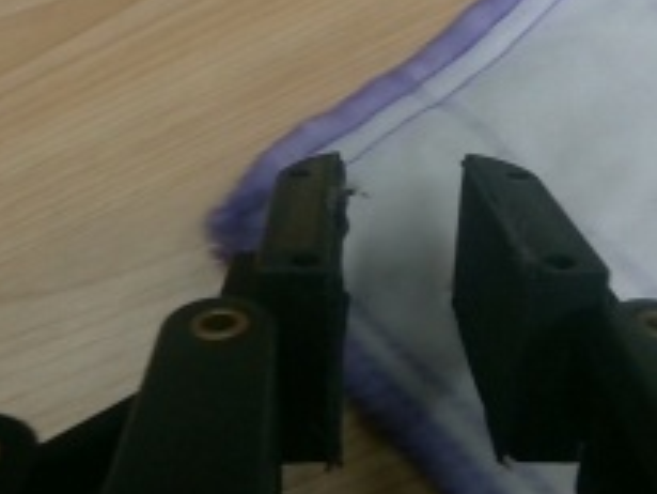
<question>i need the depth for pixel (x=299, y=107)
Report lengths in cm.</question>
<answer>12.9 cm, roughly.</answer>
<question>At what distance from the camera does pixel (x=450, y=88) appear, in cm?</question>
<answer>12.7 cm or so.</answer>
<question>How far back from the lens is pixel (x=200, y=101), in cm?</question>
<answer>I'd say 13.1 cm.</answer>
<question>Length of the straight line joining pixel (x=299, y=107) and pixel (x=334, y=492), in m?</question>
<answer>That's roughly 0.067 m.</answer>
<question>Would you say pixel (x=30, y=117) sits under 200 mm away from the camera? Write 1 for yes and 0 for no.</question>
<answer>1</answer>
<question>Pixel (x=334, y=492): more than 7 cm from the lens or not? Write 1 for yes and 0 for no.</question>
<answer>1</answer>
